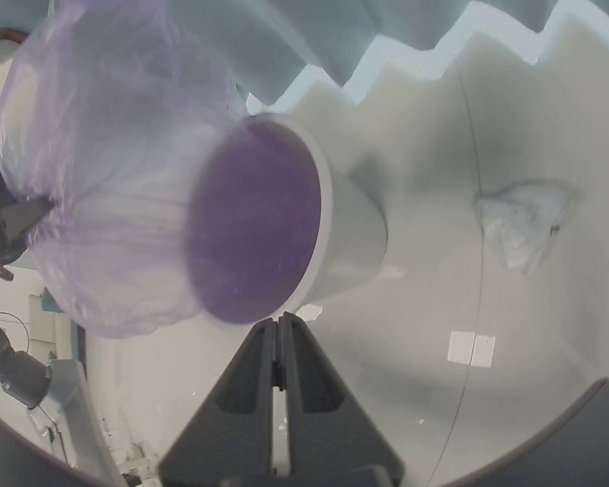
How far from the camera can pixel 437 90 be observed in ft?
1.061

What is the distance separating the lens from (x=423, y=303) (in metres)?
0.337

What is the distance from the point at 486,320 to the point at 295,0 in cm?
53.7

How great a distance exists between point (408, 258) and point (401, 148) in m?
0.183

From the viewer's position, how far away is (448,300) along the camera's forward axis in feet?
1.037

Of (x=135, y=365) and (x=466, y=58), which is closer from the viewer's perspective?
(x=466, y=58)

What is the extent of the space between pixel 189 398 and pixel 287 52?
1058 mm

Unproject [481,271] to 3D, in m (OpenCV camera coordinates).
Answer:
(0.248, 0.047, 0.292)

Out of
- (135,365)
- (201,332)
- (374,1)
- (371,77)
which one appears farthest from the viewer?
(135,365)

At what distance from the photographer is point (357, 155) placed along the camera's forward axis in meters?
0.415

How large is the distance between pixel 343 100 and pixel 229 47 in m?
0.266

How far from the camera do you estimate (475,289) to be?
0.296 m

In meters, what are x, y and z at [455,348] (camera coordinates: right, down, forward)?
(0.217, 0.157, 0.303)

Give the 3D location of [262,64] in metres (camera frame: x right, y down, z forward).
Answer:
(-0.089, -0.394, 0.422)

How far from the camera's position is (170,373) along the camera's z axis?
0.763m

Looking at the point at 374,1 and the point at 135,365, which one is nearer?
the point at 374,1

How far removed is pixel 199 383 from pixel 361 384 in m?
0.529

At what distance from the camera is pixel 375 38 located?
1.168 ft

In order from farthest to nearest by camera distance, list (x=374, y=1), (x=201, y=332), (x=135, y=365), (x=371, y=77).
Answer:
(x=135, y=365)
(x=201, y=332)
(x=371, y=77)
(x=374, y=1)

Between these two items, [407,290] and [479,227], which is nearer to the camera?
[479,227]

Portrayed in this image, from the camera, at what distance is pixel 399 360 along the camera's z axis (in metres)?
0.349

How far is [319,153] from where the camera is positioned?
178 mm

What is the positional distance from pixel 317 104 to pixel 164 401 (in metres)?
1.182
